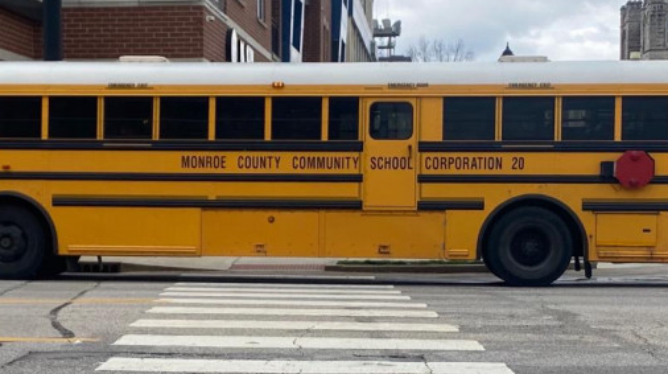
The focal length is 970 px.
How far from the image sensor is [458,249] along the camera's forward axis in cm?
1321

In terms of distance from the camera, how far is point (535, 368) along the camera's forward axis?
7.43 metres

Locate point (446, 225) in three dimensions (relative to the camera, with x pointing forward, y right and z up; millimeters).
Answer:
(13230, 1538, -522)

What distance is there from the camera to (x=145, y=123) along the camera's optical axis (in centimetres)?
1344

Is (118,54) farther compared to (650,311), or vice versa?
(118,54)

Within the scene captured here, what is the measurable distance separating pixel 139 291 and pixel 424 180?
13.4 feet

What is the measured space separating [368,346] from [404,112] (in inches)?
222

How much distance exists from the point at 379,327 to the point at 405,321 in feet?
1.61

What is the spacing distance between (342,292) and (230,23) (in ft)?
42.1

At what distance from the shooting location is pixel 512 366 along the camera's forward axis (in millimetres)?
7469

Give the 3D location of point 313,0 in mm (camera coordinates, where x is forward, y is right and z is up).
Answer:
(44556, -935, 8485)

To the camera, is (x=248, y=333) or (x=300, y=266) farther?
(x=300, y=266)

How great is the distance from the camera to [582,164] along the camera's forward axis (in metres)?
13.1

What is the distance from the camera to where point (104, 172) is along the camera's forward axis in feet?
44.2

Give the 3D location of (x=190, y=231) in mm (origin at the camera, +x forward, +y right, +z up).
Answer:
(13417, -1984, -622)

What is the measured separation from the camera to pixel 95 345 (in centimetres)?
814

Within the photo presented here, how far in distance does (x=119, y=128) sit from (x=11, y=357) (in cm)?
627

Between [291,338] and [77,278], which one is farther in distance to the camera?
[77,278]

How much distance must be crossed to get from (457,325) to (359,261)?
295 inches

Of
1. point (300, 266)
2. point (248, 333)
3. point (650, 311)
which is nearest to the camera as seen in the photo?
point (248, 333)

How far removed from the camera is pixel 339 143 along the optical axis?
1331cm

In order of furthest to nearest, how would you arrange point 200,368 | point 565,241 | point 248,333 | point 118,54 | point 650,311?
point 118,54
point 565,241
point 650,311
point 248,333
point 200,368

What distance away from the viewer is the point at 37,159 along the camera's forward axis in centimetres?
1348
